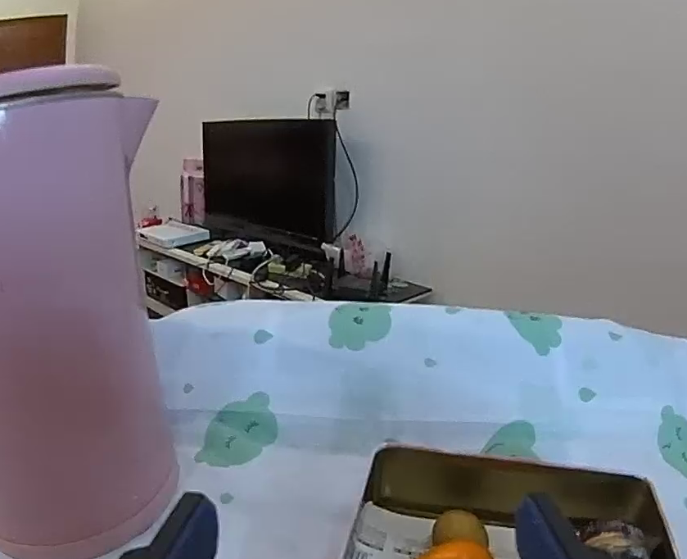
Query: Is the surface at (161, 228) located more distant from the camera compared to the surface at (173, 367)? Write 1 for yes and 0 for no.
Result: 1
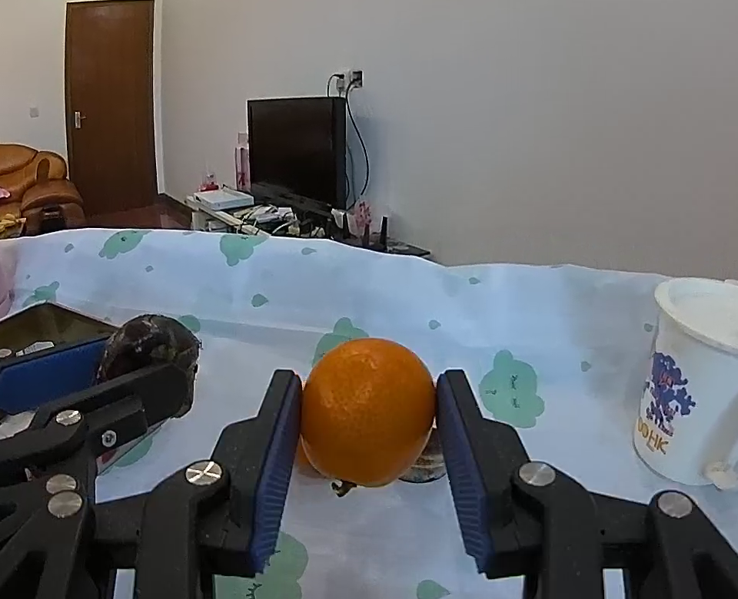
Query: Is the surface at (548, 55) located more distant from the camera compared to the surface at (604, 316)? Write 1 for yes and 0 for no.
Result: 1
